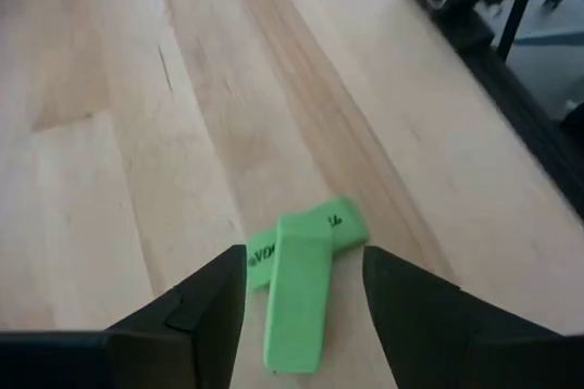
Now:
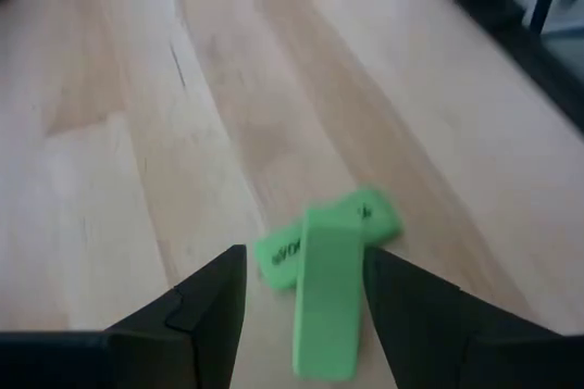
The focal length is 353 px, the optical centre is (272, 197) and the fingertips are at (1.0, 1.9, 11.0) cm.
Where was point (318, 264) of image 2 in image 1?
[291, 267]
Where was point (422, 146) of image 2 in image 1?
[391, 159]
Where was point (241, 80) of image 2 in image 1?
[226, 86]
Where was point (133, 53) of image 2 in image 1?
[120, 51]
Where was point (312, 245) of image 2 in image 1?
[286, 249]
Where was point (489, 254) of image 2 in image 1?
[444, 262]
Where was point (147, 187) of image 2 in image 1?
[131, 187]
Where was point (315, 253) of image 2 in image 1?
[288, 257]
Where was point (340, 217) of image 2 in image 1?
[313, 224]
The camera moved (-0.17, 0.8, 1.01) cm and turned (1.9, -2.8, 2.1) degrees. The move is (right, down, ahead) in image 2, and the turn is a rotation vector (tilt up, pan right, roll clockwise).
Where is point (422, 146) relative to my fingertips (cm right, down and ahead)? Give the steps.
In image 1: (391, 159)
Lens distortion: small
Corrected for the turn = (391, 159) rotated by (-1.9, 2.8, -2.1) degrees = (409, 166)
Parallax in y = 166 − 146 = 20 px
Pixels from centre = 166 − 197 = -31 px
Depth = (focal length × move down − pixels from centre × move ahead) ÷ parallax = (353 × 0.8 − (-31) × 1.01) ÷ 20 = (282.4 − (-31.31)) ÷ 20 = 313.71 ÷ 20 = 15.7 cm
Right of the camera = (x − centre x) × depth ÷ focal length = (422 − 272) × 15.7 ÷ 353 = 6.7 cm
Down from the camera = (y − centre y) × depth ÷ focal length = (146 − 197) × 15.7 ÷ 353 = -2.3 cm
Offset = (right, down, depth) − fingertips = (6.7, -2.3, 15.7) − (1.0, 1.9, 11.0) = (5.7, -4.2, 4.7) cm
Between the fingers? no
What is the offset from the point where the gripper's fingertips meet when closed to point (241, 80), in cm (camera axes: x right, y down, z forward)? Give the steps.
In image 1: (226, 86)
Lens distortion: small
Corrected for the turn = (226, 86) rotated by (-1.9, 2.8, -2.1) degrees = (240, 101)
Parallax in y = 101 − 80 = 21 px
Pixels from centre = 101 − 197 = -96 px
Depth = (focal length × move down − pixels from centre × move ahead) ÷ parallax = (353 × 0.8 − (-96) × 1.01) ÷ 21 = (282.4 − (-96.96)) ÷ 21 = 379.36 ÷ 21 = 18.1 cm
Right of the camera = (x − centre x) × depth ÷ focal length = (241 − 272) × 18.1 ÷ 353 = -1.6 cm
Down from the camera = (y − centre y) × depth ÷ focal length = (80 − 197) × 18.1 ÷ 353 = -6.0 cm
Offset = (right, down, depth) − fingertips = (-1.6, -6.0, 18.1) − (1.0, 1.9, 11.0) = (-2.6, -7.9, 7.1) cm
Between the fingers? no
